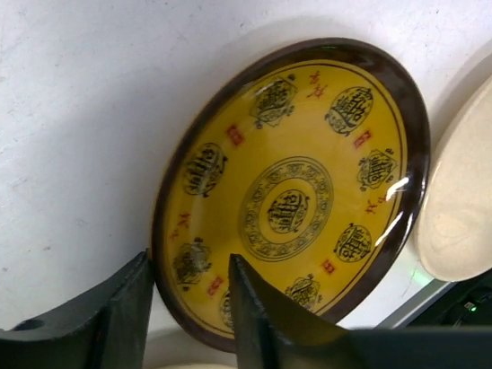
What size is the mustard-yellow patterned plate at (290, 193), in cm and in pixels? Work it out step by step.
Physical size ≈ 15.0 cm
Opposite edges: (215, 346), (366, 44)
Size in pixels = √((366 - 215)² + (346 - 44)²) = 338 px
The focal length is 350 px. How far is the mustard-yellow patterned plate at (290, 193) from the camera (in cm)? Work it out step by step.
Depth = focal length · physical size / size in pixels = 350 · 15.0 / 338 = 15.5 cm
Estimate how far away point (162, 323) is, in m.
0.169
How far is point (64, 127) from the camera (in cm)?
11.9
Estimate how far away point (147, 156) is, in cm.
13.4
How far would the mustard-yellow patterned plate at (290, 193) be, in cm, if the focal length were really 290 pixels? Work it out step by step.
Depth = focal length · physical size / size in pixels = 290 · 15.0 / 338 = 12.9 cm
